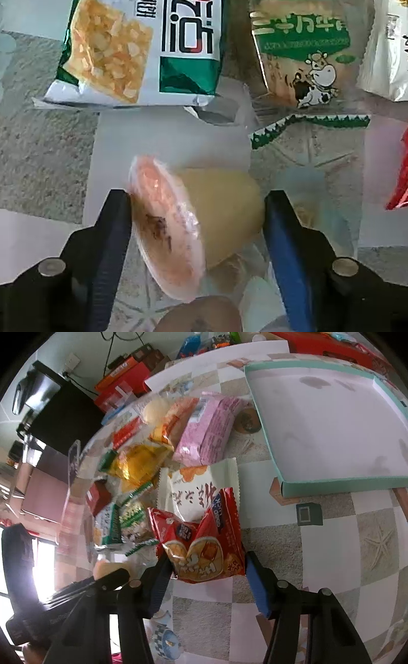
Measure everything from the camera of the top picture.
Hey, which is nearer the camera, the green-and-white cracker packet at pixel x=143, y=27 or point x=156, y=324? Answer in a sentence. It looks like the green-and-white cracker packet at pixel x=143, y=27 is nearer.
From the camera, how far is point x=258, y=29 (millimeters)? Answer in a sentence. It's 127 mm away.
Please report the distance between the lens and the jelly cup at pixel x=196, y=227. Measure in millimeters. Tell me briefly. 98 mm.
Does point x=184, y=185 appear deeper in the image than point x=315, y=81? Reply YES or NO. NO.
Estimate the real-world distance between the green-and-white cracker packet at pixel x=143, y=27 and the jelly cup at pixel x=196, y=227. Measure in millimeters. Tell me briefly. Roughly 64 mm in a straight line.
